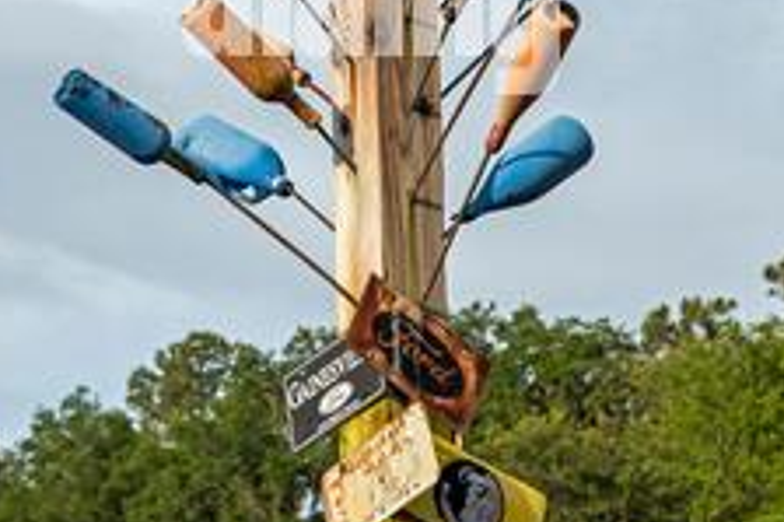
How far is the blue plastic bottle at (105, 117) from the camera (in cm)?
536.7
